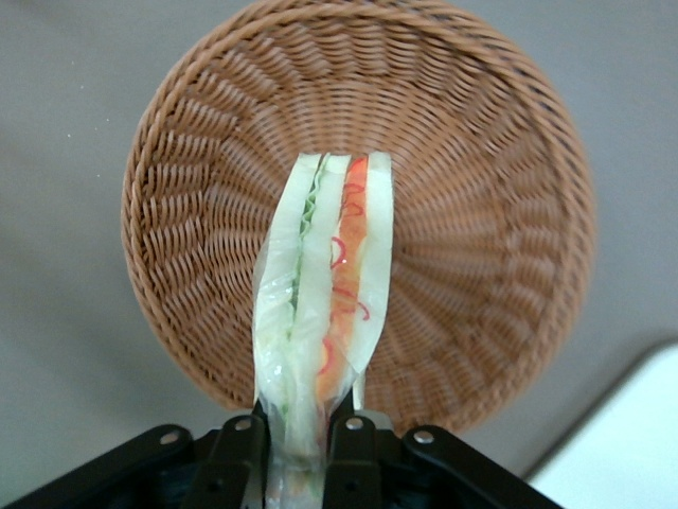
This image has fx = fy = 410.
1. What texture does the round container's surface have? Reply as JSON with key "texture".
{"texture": "woven"}
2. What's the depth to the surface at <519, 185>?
25.7 cm.
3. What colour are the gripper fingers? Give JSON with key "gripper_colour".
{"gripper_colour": "black"}
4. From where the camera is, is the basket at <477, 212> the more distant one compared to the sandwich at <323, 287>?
Yes.
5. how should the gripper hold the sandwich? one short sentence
Grip it lightly so the soft filling and bread don't get squashed.
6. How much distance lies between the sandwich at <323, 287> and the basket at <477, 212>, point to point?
17.0 cm.
